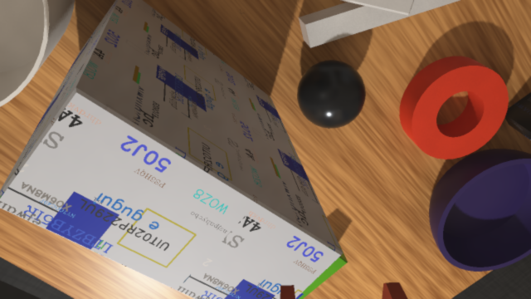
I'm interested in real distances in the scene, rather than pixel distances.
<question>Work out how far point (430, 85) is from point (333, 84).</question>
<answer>about 6.9 cm</answer>
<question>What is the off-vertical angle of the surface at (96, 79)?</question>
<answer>about 0 degrees</answer>
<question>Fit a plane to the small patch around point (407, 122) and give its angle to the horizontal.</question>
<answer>about 89 degrees</answer>
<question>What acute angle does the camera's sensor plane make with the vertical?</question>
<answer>about 60 degrees</answer>
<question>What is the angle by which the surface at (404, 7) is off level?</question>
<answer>about 0 degrees</answer>
